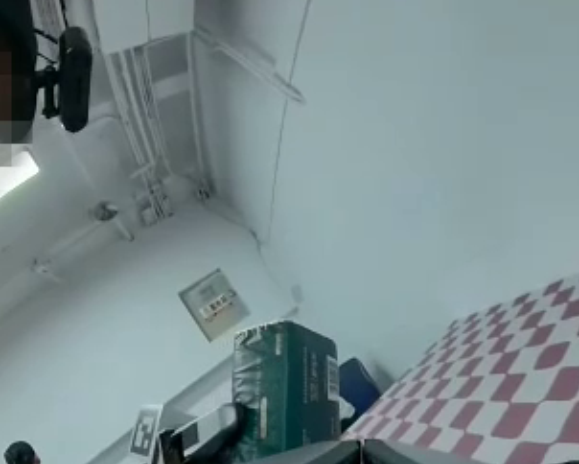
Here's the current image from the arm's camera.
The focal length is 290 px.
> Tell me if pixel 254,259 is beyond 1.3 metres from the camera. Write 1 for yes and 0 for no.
1
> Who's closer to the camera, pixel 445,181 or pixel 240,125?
Pixel 445,181 is in front.
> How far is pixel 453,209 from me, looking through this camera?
It's roughly 0.92 metres from the lens.
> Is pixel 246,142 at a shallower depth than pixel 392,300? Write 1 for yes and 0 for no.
0
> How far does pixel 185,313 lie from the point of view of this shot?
I'd say 2.65 metres.
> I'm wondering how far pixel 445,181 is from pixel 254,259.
Roughly 2.31 metres in a straight line.
